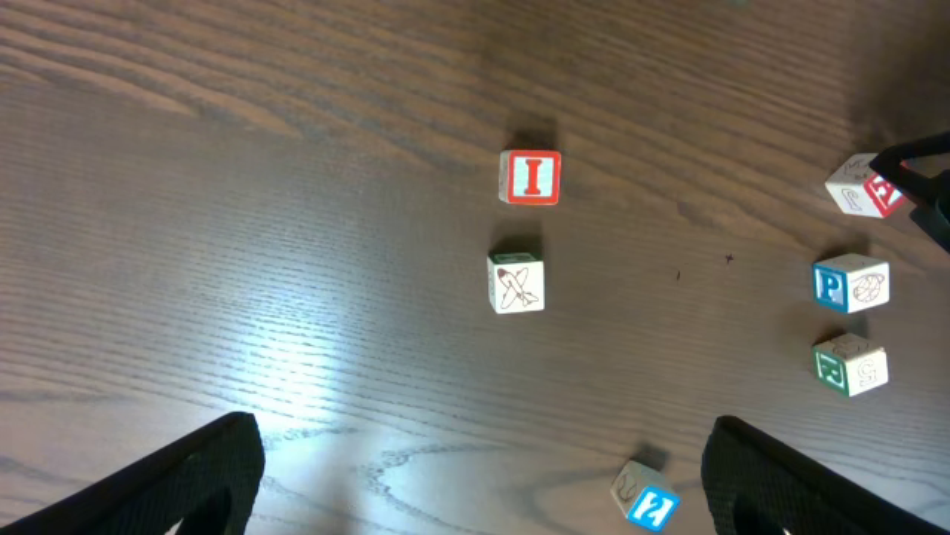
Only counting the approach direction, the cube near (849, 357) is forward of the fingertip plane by 19.9 cm.
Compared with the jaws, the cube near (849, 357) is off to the right.
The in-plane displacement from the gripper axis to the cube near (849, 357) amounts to 25.7 cm right and 12.9 cm down.
